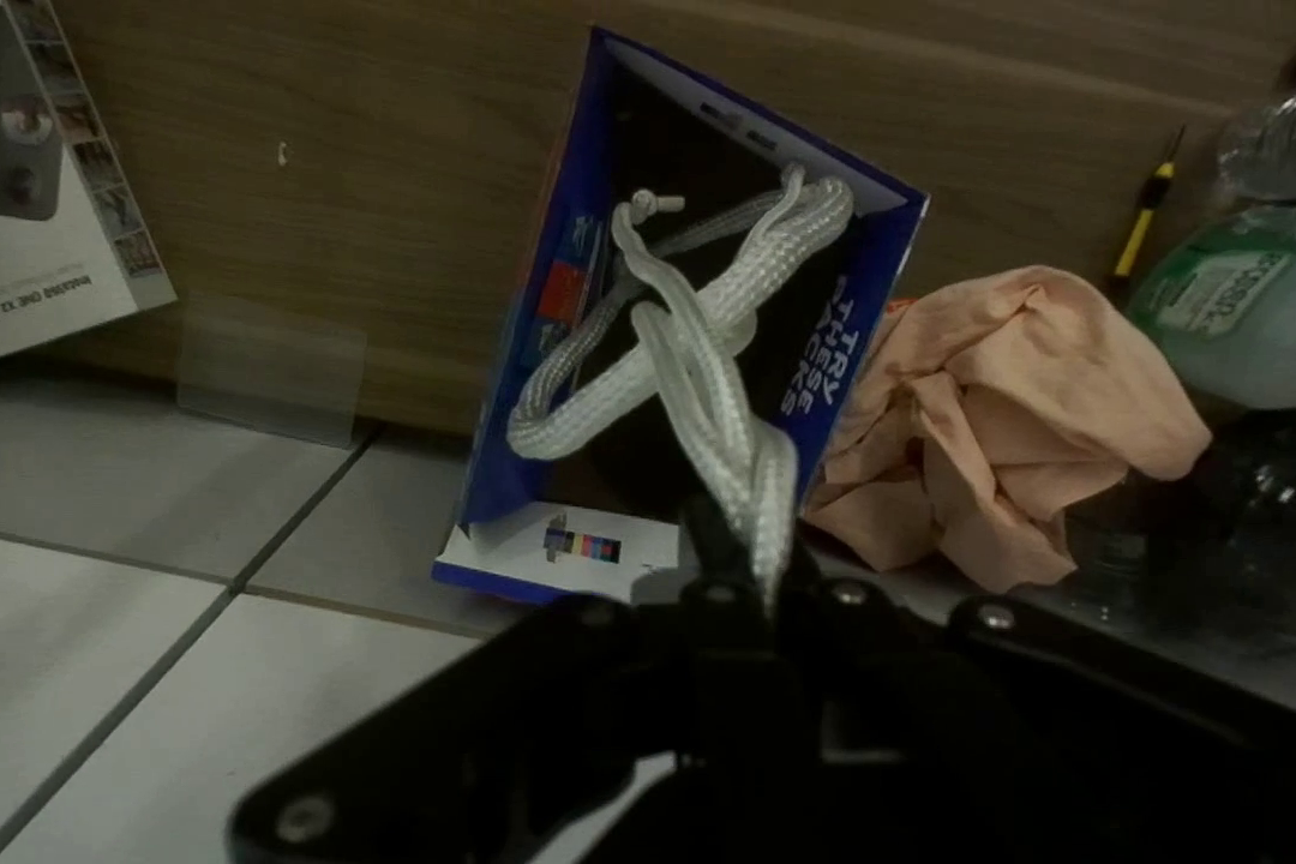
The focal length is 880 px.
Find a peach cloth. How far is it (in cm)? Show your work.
Location: (1003, 420)
Edge pixels: (962, 574), (1088, 283)
Apparent size = √((1088 − 962)² + (574 − 283)²) = 317 px
Actual size ≈ 20.9 cm
Distance = focal length × actual size ÷ apparent size = 880 × 20.9 ÷ 317 = 58.0 cm
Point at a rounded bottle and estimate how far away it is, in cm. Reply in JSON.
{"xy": [1231, 298], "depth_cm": 52.9}
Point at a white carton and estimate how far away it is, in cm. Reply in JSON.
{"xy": [15, 192], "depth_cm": 57.0}
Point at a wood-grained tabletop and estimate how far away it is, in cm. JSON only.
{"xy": [319, 108], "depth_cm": 60.7}
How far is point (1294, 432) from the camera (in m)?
0.59
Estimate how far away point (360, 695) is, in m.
0.38
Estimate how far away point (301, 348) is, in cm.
65.6
